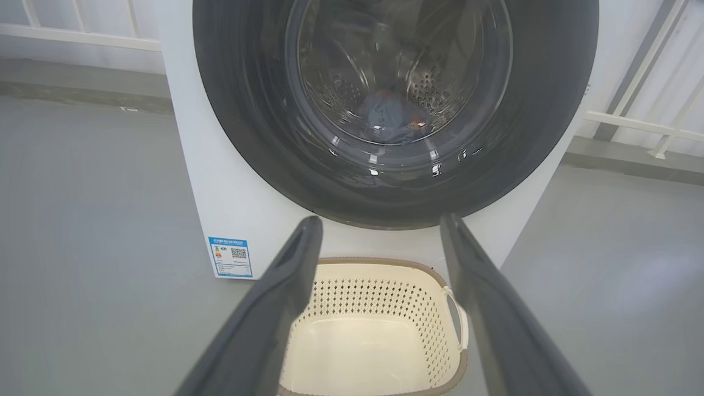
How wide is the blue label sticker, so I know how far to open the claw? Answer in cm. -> around 6.6 centimetres
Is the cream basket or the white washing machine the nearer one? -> the white washing machine
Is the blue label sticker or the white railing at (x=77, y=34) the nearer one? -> the blue label sticker
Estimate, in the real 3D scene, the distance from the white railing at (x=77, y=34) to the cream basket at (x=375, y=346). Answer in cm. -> around 130.0 centimetres
